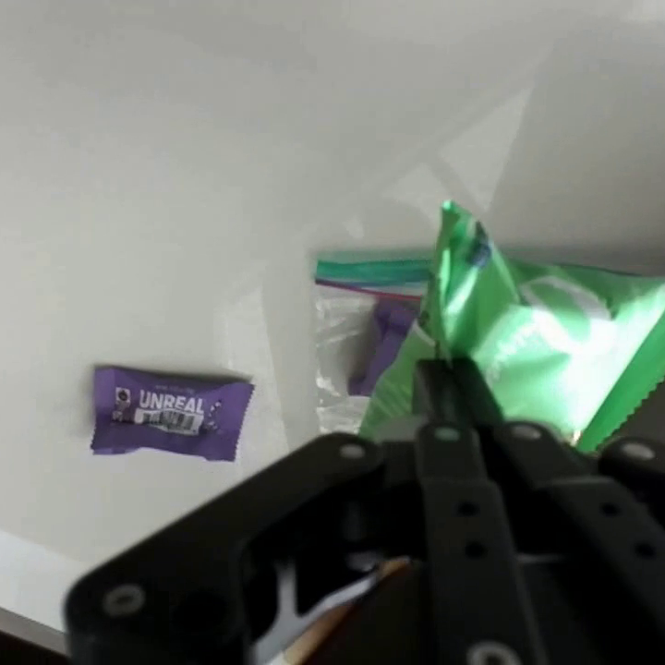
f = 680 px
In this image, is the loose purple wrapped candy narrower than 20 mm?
nope
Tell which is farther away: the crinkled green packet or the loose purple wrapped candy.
loose purple wrapped candy
